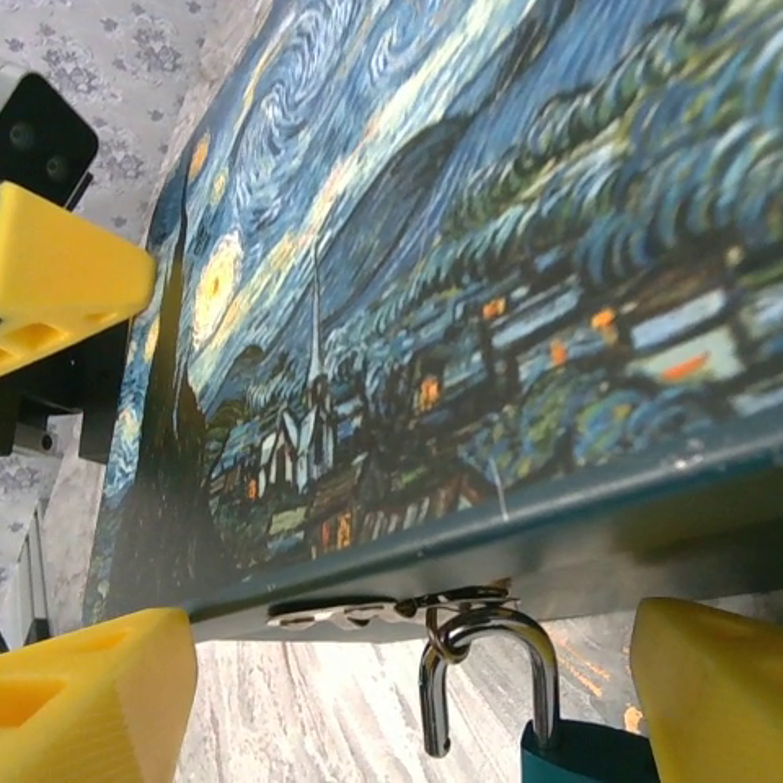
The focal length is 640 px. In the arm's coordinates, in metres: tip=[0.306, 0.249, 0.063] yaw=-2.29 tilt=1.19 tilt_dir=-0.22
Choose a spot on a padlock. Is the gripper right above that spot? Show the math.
Padlock: pixel (563, 751)
Going straight down, the gripper lands at: (412, 632)
Gap right in the picture ≈ 0.006 m
Gap up in the picture ≈ -0.016 m
Picture right, in the arm's axes = (cos(yaw), sin(yaw)) = (cos(-2.29), sin(-2.29)) = (-0.659, -0.752)
Picture up, in the arm's axes = (-sin(yaw), cos(yaw)) = (0.752, -0.659)
Move = gap right × picture right + gap up × picture up = 0.006 × (-0.659, -0.752) + (-0.016) × (0.752, -0.659) = (-0.016, 0.006) m
Goal = tip + move = (0.306, 0.249) + (-0.016, 0.006) = (0.290, 0.255) m
Distance to move = √((-0.016)² + 0.006²) = 0.017 m
Lined up (within 0.02 m)? 0.017 < 0.02, so yes
